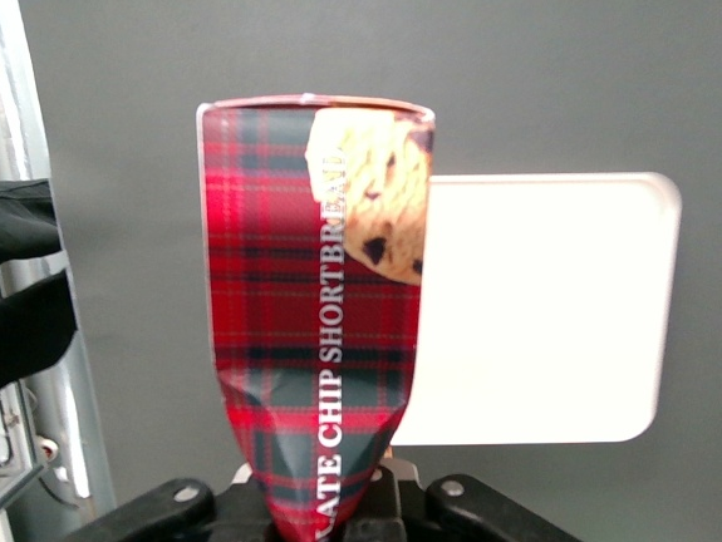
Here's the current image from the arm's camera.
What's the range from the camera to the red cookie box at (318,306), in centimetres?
That's 9.2 centimetres.
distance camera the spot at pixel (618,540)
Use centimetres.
About 52.7 centimetres.
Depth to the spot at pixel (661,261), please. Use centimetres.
The camera is 46.1 centimetres from the spot at pixel (661,261).
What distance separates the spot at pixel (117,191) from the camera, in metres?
I'd say 0.459 metres.
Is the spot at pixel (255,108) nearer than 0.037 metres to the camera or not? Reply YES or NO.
NO
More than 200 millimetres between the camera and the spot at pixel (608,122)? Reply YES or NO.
YES
